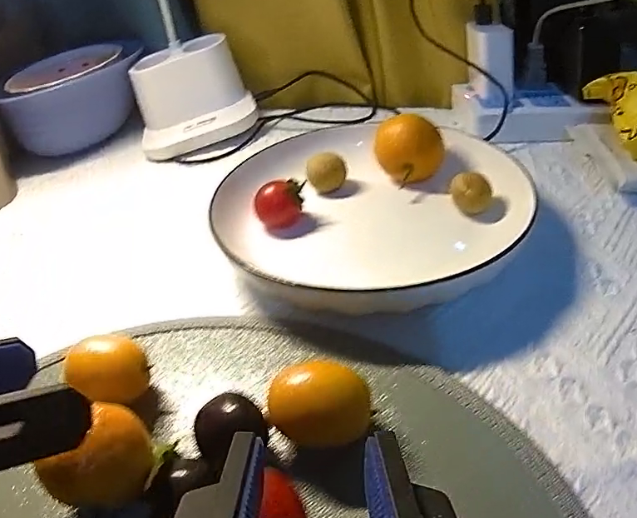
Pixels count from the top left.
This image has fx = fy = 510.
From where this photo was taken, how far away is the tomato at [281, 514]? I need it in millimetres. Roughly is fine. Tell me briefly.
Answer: The estimated depth of the tomato at [281, 514] from the camera is 134 millimeters.
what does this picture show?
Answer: A gripper's view of small fruits and tomatoes spread over a white plate and a grey-green round surface on a table.
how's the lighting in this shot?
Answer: Bright but uneven, with a strong glare on the left side of the tablecloth and distinct shadows to the right of the plate.
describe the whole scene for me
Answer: A white plate with a dark rim sits on a white textured tablecloth, holding a red cherry tomato, an orange fruit and two small yellowish-green fruits. In front of it, gripper jaws reach over a grey-green round surface with orange, dark and red fruits on it. Behind are a bluish bowl, a white device with a cup-like top, cables and a mustard-yellow fabric.
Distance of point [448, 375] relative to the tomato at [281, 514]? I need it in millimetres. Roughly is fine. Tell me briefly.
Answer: The 3D distance between the tomato at [281, 514] and point [448, 375] comes to 97 millimeters.
